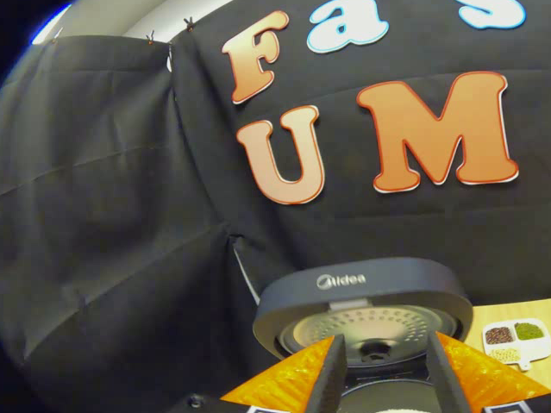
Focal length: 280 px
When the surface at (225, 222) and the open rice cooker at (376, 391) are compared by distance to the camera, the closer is the open rice cooker at (376, 391).
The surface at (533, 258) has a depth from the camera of 46.5 centimeters.
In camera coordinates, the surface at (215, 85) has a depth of 96.0 centimeters.
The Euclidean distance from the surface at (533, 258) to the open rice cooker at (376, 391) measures 57.4 centimeters.
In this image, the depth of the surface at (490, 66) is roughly 42.8 centimeters.
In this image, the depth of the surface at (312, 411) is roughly 6.8 centimeters.
